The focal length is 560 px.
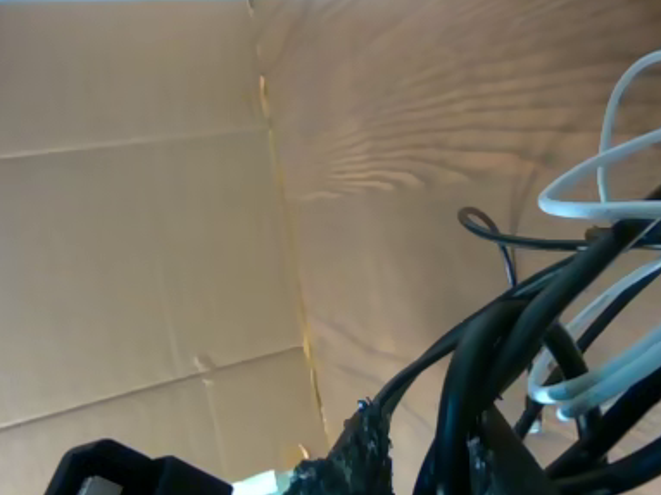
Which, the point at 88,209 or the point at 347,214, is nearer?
the point at 347,214

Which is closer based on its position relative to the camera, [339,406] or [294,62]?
[294,62]

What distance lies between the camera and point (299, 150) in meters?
0.833

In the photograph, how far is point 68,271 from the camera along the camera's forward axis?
34.80 inches

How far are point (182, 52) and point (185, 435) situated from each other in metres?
0.615

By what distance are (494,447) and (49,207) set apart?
91.1 centimetres

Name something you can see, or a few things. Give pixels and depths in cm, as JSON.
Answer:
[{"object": "cardboard wall", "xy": [61, 195], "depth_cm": 87.5}]

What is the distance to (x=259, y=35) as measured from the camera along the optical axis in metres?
0.927

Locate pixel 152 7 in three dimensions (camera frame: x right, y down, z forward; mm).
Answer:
(-269, -369, 895)

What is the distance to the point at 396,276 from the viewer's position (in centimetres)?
58.5

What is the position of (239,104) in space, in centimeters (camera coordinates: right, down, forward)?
(-14.6, -23.5, 94.3)

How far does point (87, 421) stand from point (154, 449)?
0.110 m

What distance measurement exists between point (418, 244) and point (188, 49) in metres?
0.589

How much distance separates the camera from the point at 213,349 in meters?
0.953

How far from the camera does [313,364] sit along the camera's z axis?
1.001 metres

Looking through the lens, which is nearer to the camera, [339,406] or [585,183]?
[585,183]

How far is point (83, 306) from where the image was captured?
893 mm

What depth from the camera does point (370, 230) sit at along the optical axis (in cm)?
62.5
